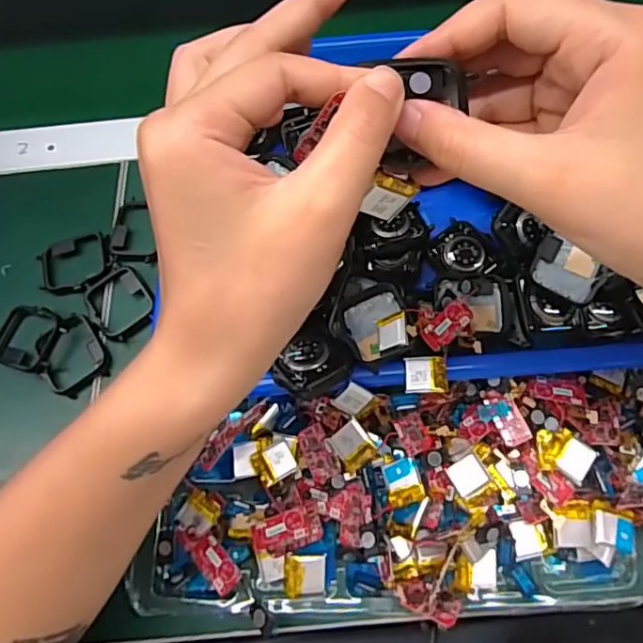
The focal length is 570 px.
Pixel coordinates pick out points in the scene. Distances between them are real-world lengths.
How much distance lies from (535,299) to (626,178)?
0.521ft

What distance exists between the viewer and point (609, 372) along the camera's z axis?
314 mm

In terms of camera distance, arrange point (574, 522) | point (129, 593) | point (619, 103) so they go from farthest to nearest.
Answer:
point (129, 593)
point (574, 522)
point (619, 103)

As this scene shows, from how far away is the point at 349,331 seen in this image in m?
0.316

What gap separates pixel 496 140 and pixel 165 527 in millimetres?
266

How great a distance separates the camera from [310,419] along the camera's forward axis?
332 mm

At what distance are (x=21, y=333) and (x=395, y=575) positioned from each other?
0.887ft

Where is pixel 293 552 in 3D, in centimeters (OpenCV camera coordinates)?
(-1.2, 11.4, 31.9)

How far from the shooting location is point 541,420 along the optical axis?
30.3cm

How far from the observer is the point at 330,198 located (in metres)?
0.159

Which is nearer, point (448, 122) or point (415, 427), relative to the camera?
point (448, 122)

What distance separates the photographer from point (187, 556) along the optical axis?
1.085 feet

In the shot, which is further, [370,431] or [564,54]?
[370,431]

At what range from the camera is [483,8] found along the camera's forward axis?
0.162 meters

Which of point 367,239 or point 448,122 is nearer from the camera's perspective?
point 448,122

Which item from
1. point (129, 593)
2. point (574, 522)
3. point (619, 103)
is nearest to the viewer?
point (619, 103)

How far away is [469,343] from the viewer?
30.7cm

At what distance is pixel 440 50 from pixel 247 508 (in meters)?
0.243

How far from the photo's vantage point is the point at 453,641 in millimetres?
491

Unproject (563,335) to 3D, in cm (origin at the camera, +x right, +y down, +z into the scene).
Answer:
(13.7, 0.6, 31.7)

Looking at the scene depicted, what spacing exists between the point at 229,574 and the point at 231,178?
0.229m

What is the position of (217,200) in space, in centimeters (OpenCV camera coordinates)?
(-2.9, -3.5, 15.9)

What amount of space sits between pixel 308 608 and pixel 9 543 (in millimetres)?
148
